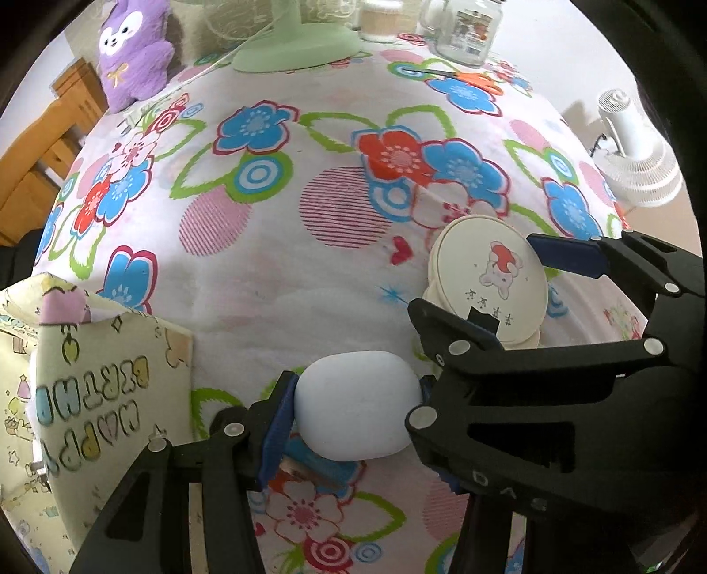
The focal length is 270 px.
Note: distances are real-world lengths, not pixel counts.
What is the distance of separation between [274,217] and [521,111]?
30.9 centimetres

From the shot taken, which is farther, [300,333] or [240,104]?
[240,104]

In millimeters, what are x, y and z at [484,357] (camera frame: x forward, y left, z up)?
(72, -37, -14)

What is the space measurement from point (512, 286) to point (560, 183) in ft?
0.53

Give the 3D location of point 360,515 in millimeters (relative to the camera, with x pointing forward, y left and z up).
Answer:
(114, -2, -110)

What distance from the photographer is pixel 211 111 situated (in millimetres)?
188

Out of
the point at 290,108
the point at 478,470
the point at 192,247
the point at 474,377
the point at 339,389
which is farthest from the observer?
the point at 290,108

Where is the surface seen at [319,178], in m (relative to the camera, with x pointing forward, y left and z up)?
(0.164, 0.025, 0.086)

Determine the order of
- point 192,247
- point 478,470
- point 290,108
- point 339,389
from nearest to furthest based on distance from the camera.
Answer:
point 478,470
point 339,389
point 192,247
point 290,108

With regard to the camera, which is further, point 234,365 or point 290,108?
point 290,108

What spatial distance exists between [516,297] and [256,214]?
159 millimetres

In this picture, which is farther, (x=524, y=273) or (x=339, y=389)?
(x=524, y=273)

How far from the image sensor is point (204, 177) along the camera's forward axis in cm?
16.3

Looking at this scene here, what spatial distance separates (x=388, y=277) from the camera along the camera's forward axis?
14.8cm

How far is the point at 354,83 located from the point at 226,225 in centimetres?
19.5

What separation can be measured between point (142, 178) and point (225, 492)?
256 mm

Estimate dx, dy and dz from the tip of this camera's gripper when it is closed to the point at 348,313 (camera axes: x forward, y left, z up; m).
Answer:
(0.011, 0.004, 0.032)

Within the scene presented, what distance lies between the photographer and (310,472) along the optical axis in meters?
0.12

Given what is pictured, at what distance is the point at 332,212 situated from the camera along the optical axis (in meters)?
0.16

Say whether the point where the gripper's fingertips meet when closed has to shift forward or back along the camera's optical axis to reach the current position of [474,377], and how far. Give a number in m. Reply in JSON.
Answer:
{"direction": "back", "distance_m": 0.061}

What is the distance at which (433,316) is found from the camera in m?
0.10

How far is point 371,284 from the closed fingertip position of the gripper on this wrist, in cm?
5.1

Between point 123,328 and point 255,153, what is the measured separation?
15.7cm

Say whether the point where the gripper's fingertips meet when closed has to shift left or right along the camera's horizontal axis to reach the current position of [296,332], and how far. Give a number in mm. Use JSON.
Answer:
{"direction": "left", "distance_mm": 31}

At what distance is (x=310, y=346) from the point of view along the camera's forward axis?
0.14 m

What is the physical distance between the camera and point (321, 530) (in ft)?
0.36

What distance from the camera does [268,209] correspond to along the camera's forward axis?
15.6 centimetres
